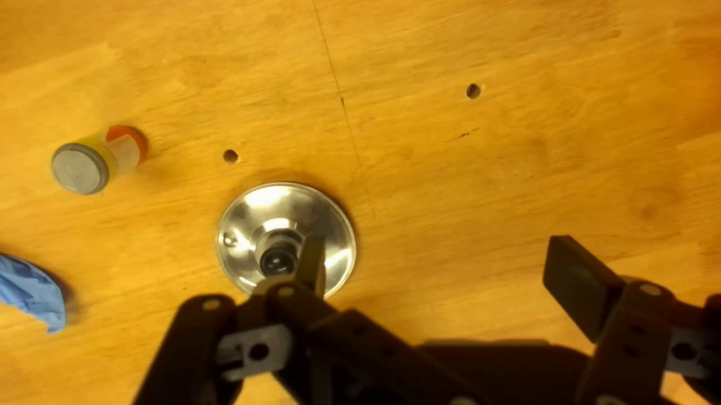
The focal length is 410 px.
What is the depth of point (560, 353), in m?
0.09
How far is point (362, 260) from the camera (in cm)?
29.5
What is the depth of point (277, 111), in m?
0.26
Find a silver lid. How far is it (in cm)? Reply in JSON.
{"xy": [281, 211], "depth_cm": 27.1}
